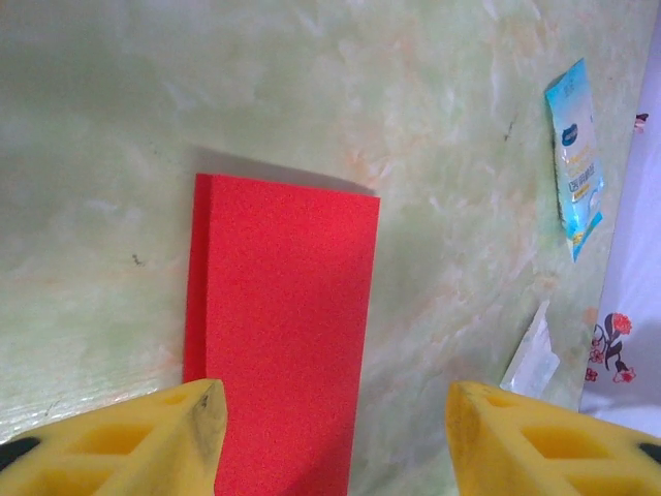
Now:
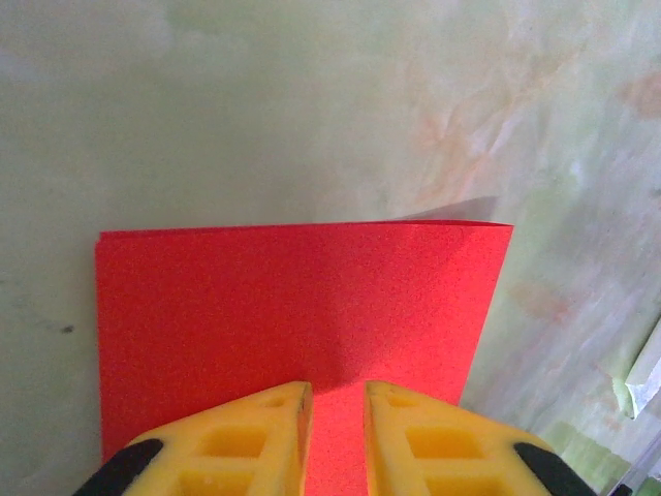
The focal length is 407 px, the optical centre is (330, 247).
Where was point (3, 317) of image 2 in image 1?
[183, 185]
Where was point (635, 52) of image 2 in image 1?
[460, 145]
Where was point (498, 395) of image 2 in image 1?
[396, 342]
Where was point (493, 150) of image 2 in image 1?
[381, 176]
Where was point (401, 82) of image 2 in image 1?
[335, 133]
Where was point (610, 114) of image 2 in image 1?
[451, 175]
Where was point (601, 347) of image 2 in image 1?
[474, 343]
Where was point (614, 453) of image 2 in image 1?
hidden
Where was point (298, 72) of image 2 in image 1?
[295, 120]
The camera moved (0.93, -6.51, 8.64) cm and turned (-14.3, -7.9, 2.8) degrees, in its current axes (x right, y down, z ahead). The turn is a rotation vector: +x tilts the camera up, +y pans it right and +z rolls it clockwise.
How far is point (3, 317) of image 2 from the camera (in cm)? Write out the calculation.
In image 1: (183, 185)
Lens distortion: small
With the camera's turn undone = (183, 185) rotated by (14.3, 7.9, -2.8) degrees = (231, 86)
Parallax in y = 86 - 317 = -231 px
Pixels from centre = 86 - 247 = -161 px
Depth = (focal length * move down - pixels from centre * move ahead) / parallax = (407 * (-6.51) - (-161) * 8.64) / (-231) = (-2649.57 - (-1391.04)) / (-231) = -1258.53 / (-231) = 5.4 cm
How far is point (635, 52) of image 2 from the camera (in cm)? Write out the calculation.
In image 1: (460, 145)
Lens distortion: small
With the camera's turn undone = (460, 145) rotated by (14.3, 7.9, -2.8) degrees = (535, 8)
Parallax in x = 535 - 635 = -100 px
Pixels from centre = 535 - 330 = 205 px
Depth = (focal length * move right - pixels from centre * move ahead) / parallax = (407 * 0.93 - 205 * 8.64) / (-100) = (378.51 - 1771.2) / (-100) = -1392.69 / (-100) = 13.9 cm
